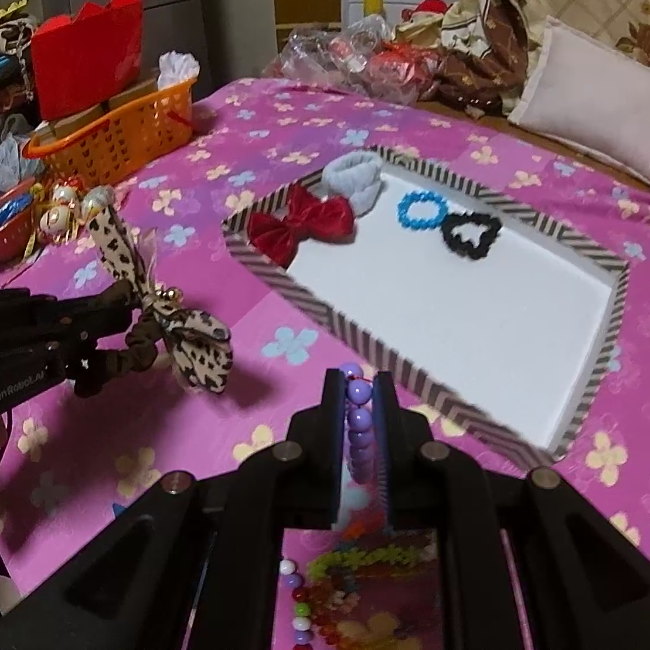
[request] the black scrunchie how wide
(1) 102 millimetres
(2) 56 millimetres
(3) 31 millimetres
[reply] (2)
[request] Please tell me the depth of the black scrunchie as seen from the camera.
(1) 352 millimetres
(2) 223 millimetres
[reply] (1)
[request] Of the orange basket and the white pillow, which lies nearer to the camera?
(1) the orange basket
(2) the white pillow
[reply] (1)
